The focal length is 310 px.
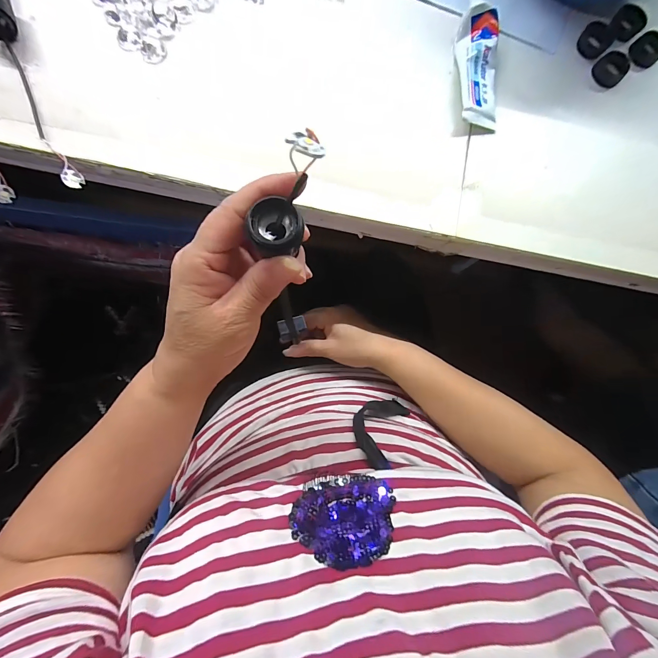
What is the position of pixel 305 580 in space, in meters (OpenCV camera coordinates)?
(-0.014, 0.145, 0.181)

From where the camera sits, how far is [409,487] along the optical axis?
22.8 centimetres

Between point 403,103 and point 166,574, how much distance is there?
41.5 cm

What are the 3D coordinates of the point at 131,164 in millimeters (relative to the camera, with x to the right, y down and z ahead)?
(-166, -138, 263)

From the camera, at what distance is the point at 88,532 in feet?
0.72

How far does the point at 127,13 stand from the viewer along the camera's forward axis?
0.27 meters

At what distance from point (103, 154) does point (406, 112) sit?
10.86 inches

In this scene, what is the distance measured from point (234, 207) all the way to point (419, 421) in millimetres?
289

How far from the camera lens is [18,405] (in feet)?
2.19

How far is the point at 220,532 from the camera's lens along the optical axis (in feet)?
0.65

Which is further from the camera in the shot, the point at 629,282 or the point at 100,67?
the point at 629,282

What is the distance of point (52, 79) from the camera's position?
0.27 meters

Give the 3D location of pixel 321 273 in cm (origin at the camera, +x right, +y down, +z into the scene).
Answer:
(-1.2, -9.6, 54.1)

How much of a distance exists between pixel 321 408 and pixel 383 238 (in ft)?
0.60

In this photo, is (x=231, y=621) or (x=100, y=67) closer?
(x=231, y=621)

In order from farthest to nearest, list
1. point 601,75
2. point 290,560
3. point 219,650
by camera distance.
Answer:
point 601,75
point 290,560
point 219,650

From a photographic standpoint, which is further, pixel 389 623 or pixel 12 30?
pixel 12 30

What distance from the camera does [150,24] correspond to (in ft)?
0.90

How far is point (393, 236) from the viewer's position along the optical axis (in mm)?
296

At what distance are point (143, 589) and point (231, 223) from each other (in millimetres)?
196

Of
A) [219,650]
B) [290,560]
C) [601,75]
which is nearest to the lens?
[219,650]

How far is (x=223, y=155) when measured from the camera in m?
0.29

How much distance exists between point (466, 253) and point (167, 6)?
348 millimetres
